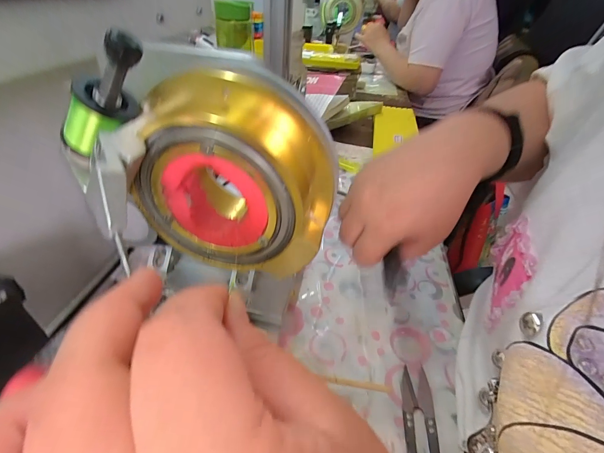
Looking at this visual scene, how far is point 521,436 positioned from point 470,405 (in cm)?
8.3

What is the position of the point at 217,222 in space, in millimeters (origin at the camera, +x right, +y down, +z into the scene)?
(-51, -3, 180)

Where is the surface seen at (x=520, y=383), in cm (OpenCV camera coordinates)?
(10.8, 7.8, 15.7)

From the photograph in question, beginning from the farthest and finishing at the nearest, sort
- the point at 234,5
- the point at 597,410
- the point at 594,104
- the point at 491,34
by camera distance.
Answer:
the point at 491,34
the point at 234,5
the point at 594,104
the point at 597,410

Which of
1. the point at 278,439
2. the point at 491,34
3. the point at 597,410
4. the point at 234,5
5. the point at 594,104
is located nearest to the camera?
the point at 278,439

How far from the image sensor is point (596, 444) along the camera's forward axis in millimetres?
133

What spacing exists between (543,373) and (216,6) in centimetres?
65.6

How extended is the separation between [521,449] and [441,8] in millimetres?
891

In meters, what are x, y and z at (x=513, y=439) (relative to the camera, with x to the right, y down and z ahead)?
(0.098, 0.098, 0.147)

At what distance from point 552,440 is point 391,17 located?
2503 mm

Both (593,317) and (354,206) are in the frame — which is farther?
(354,206)

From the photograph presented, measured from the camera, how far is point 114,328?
3.11 inches

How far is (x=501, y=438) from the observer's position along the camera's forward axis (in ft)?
0.500

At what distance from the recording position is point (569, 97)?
0.806ft

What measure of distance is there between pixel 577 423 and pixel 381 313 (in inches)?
6.16

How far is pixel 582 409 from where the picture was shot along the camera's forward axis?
0.141 metres

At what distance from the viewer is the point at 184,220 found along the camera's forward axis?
0.172 meters

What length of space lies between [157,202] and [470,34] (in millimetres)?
886

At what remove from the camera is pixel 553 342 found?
151mm

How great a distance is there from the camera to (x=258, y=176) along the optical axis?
5.56 inches

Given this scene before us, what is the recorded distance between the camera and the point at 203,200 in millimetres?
178

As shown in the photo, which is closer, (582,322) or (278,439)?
(278,439)

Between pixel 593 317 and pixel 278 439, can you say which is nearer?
pixel 278 439
